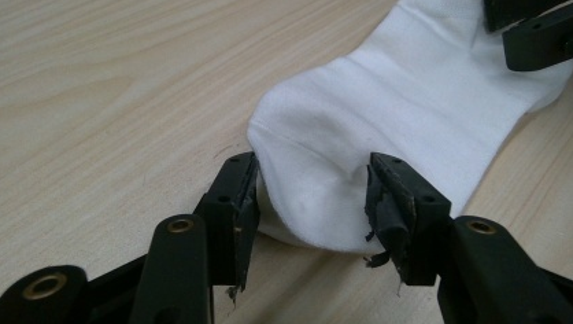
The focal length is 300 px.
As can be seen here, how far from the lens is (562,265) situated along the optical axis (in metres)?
0.113

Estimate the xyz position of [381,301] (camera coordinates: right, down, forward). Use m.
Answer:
(0.033, 0.048, 0.101)

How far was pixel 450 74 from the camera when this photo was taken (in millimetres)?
149

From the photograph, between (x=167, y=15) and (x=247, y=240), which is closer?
(x=247, y=240)

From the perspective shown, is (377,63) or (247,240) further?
(377,63)

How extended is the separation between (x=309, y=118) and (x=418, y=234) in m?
0.050

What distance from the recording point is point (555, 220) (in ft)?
0.399

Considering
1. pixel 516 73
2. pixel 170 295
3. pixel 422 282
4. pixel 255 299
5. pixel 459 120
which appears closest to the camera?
pixel 170 295

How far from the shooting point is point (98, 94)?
133mm

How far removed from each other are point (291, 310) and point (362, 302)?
2.4 cm

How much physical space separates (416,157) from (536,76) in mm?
99

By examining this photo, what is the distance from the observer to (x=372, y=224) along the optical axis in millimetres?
92

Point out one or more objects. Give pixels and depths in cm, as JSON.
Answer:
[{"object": "sock", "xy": [381, 126], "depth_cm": 11.7}]

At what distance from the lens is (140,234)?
105 millimetres

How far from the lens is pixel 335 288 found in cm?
10.2

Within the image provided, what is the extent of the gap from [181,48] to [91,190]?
0.081 metres

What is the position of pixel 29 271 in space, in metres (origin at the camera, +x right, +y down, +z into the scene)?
(-0.083, 0.035, 0.096)

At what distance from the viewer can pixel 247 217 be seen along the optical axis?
78 mm
